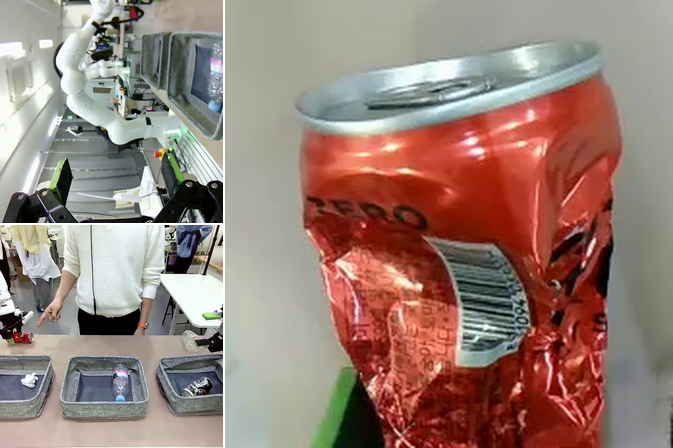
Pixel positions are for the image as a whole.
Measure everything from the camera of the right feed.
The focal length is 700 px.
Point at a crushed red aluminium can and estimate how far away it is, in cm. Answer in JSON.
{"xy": [467, 358], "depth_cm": 11.4}
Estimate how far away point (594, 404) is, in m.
0.130
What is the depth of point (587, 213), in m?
0.113
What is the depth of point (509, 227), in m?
0.104
